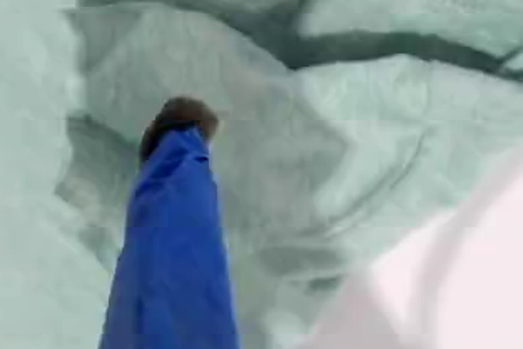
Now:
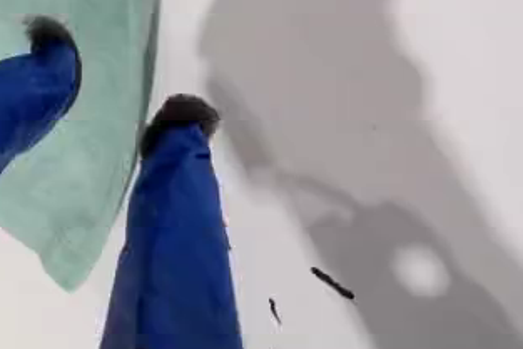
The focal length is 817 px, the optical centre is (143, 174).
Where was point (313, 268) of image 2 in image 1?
out of view
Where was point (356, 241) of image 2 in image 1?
out of view
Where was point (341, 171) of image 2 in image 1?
out of view
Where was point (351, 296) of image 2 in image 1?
out of view
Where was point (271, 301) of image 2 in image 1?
out of view
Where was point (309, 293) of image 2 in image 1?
out of view
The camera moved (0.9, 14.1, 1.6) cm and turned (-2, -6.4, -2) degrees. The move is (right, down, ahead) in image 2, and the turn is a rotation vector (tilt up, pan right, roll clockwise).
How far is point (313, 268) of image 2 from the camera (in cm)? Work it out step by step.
Same point in image 1: out of view, so can't triangulate
Depth ~ 25.4 cm
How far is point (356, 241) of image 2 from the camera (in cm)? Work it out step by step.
Same point in image 1: out of view, so can't triangulate
Depth ~ 24.4 cm
